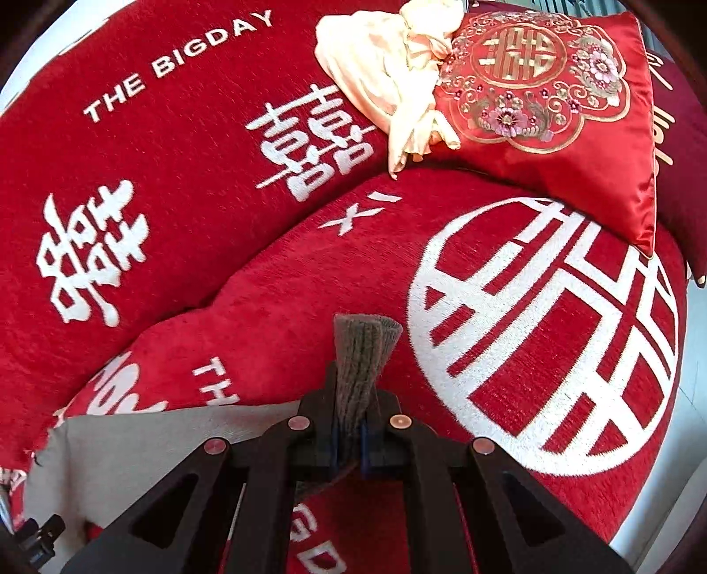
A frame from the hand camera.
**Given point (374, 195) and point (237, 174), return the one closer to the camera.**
point (237, 174)

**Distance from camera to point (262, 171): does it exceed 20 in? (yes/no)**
No.

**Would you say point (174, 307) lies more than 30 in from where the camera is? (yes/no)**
No.

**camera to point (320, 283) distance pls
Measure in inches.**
10.4

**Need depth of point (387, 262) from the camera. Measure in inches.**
9.7

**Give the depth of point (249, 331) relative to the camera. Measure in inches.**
10.4

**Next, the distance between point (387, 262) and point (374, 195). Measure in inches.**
6.3

